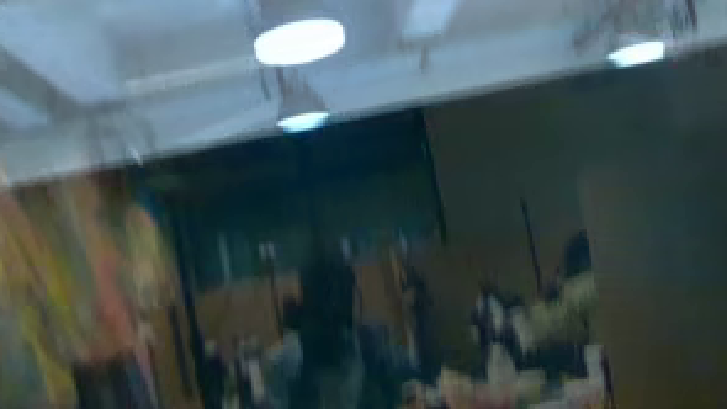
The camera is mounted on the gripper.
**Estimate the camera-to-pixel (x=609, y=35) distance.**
1088 millimetres

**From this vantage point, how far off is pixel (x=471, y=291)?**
938 millimetres

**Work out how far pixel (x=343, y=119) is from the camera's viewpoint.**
995 millimetres

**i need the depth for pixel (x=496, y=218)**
954 millimetres

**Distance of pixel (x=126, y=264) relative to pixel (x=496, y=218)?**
444 millimetres

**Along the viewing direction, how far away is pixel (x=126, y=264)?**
949 millimetres

